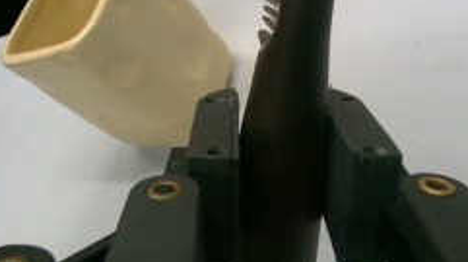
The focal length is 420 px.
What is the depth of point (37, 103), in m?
0.424
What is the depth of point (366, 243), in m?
0.082
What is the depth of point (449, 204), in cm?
6.9
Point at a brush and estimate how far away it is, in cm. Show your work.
Location: (286, 142)
Opposite edges: (241, 130), (328, 136)
Apparent size = √((328 − 241)² + (136 − 130)²) = 87 px
Actual size ≈ 1.9 cm
Distance = focal length × actual size / apparent size = 420 × 1.9 / 87 = 9.2 cm
